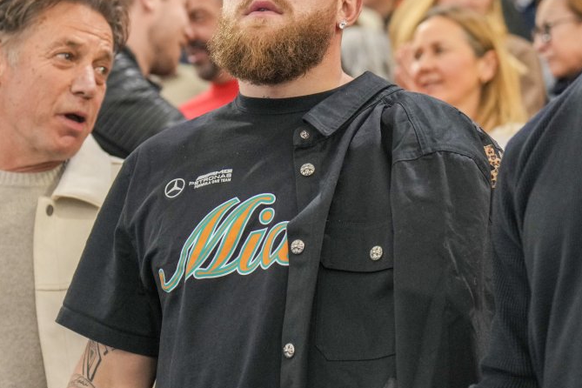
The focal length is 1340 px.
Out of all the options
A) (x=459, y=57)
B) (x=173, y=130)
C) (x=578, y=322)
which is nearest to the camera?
(x=578, y=322)

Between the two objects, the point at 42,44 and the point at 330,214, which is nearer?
the point at 330,214

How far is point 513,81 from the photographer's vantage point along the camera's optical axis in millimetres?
4970

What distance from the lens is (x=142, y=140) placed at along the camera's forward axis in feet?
13.3

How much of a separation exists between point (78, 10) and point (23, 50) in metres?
0.20

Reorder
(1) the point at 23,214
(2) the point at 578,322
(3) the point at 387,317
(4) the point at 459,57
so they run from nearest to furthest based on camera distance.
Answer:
1. (2) the point at 578,322
2. (3) the point at 387,317
3. (1) the point at 23,214
4. (4) the point at 459,57

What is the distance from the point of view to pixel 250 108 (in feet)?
9.90

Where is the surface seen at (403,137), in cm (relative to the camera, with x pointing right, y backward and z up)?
(24, -283, 12)

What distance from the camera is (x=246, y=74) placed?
2979 millimetres

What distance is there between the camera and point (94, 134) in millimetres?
4143

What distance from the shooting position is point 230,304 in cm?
277

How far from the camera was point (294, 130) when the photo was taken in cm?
291

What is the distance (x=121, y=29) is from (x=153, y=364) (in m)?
1.29

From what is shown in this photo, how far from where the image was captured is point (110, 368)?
3.05 metres

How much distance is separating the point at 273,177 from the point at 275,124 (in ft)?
0.50

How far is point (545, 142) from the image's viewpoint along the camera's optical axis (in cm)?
234

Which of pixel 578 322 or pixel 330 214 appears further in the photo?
pixel 330 214

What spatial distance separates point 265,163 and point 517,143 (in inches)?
25.4

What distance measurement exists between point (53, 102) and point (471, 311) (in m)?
1.57

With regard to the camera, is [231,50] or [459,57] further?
[459,57]

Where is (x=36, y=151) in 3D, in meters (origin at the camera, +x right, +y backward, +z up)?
(-0.72, -3.75, 0.12)

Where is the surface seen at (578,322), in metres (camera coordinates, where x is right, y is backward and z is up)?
(0.46, -2.15, -0.20)

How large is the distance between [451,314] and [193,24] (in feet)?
11.2
